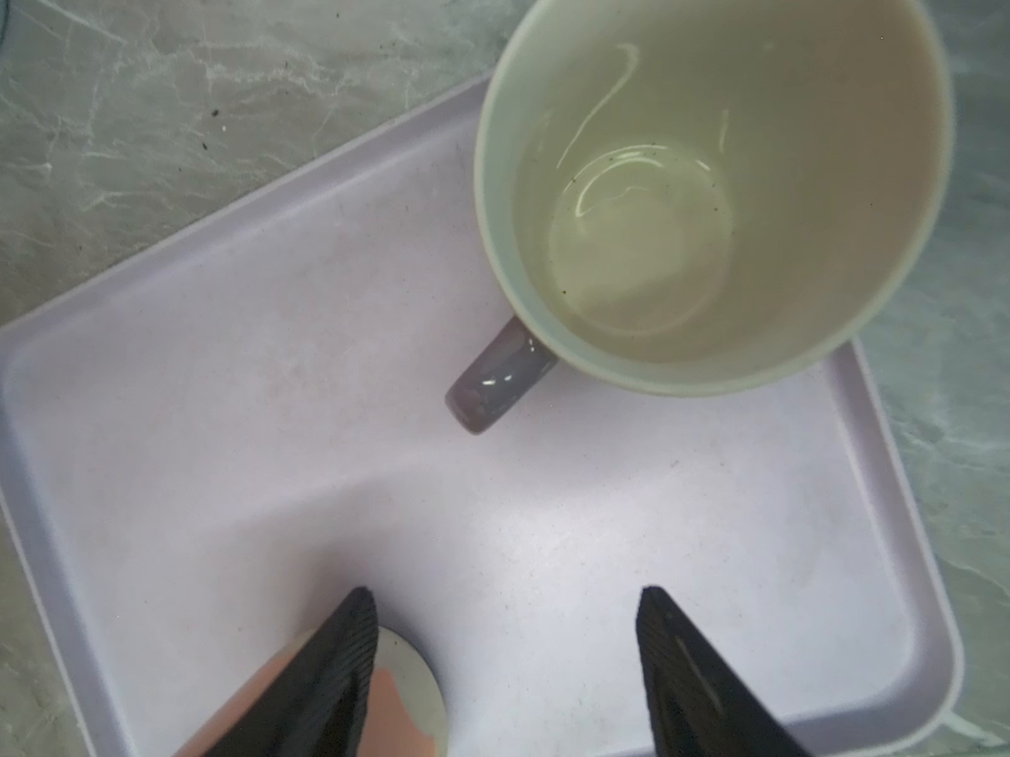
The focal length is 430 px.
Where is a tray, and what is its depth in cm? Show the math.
Pixel: (231, 458)
Edge pixels: (52, 640), (859, 353)
Size in pixels = sqrt((859 - 52)**2 + (640 - 353)**2) = 857 px
True size ~ 38.5 cm
Depth = focal length * true size / size in pixels = 430 * 38.5 / 857 = 19.3 cm
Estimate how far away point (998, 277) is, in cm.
15.1
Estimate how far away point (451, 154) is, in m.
0.18
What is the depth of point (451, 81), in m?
0.18
